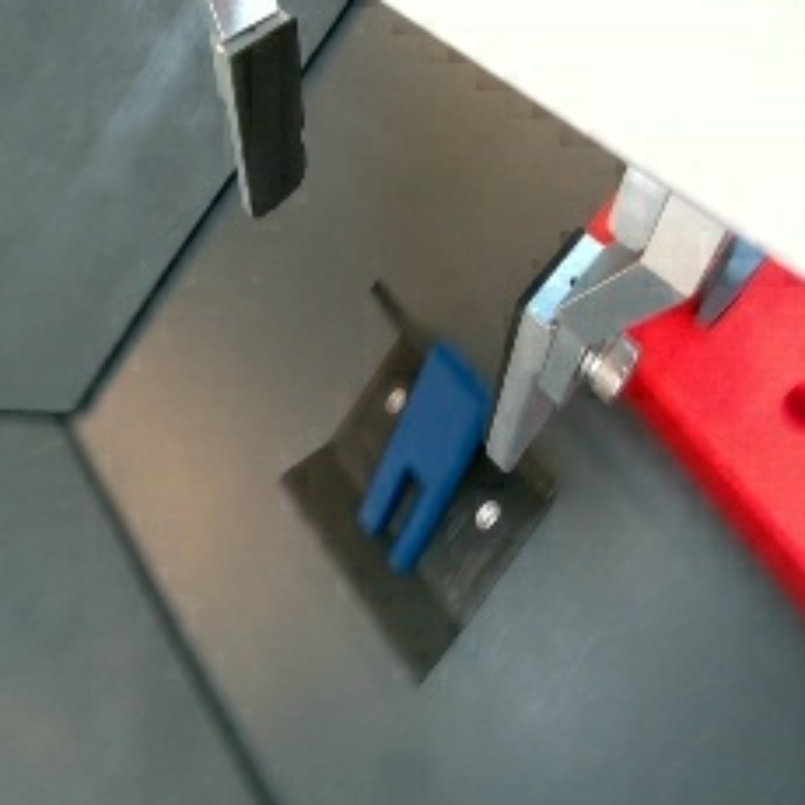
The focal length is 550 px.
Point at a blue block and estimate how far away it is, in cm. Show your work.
Pixel: (439, 432)
Edges: (388, 443), (459, 474)
Apparent size = √((459 - 388)² + (474 - 443)²) = 77 px
True size ≈ 4.2 cm
Depth = focal length · true size / apparent size = 550 · 4.2 / 77 = 30.0 cm
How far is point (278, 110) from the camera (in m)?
0.144
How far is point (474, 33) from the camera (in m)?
0.081
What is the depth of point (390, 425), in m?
0.344
